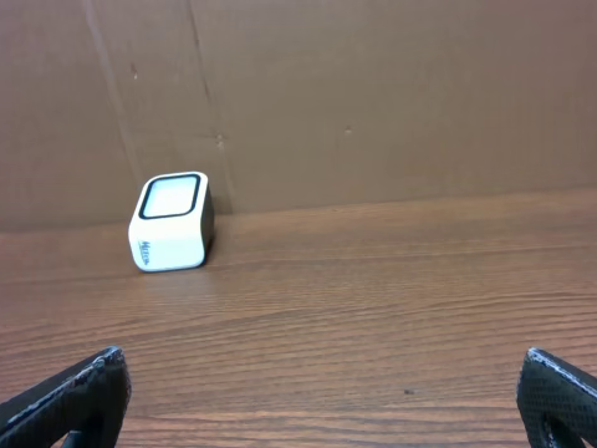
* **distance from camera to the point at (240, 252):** 21.1 inches.
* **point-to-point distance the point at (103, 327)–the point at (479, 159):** 21.0 inches.
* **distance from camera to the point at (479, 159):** 22.9 inches.
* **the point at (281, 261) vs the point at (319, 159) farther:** The point at (319, 159).
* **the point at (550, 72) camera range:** 20.5 inches.
